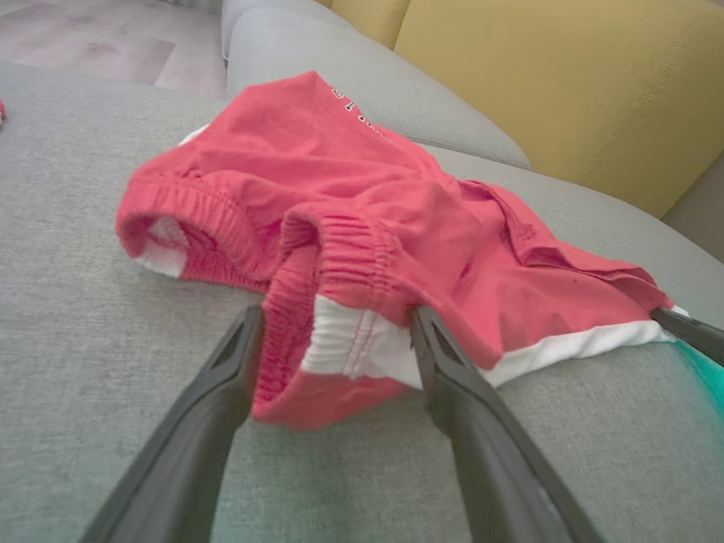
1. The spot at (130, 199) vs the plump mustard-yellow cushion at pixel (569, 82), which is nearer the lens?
The spot at (130, 199)
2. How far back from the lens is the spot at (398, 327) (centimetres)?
11.1 cm
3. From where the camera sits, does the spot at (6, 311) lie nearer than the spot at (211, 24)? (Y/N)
Y
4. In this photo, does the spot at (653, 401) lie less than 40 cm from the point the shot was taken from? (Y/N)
Y
